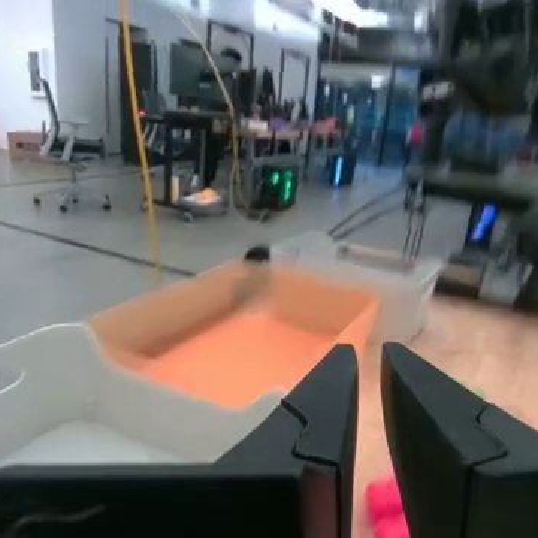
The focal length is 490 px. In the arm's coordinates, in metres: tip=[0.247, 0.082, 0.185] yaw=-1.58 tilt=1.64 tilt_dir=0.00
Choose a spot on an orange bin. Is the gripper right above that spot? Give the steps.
Orange bin: at (227, 335)
Spot straight below the gripper: below the picture
Offset right in the picture ≈ -0.094 m
Offset up in the picture ≈ 0.394 m
Picture right, in the arm's axes = (cos(yaw), sin(yaw)) = (cos(-1.58), sin(-1.58)) = (-0.009, -1.000)
Picture up, in the arm's axes = (-sin(yaw), cos(yaw)) = (1.000, -0.009)
Move = offset right × picture right + offset up × picture up = -0.094 × (-0.009, -1.000) + 0.394 × (1.000, -0.009) = (0.395, 0.090) m
Target = tip + move = (0.247, 0.082) + (0.395, 0.090) = (0.642, 0.172) m
Distance to move = √(0.395² + 0.090²) = 0.405 m
Lined up (within 0.02 m)? 0.405 ≥ 0.02, so no
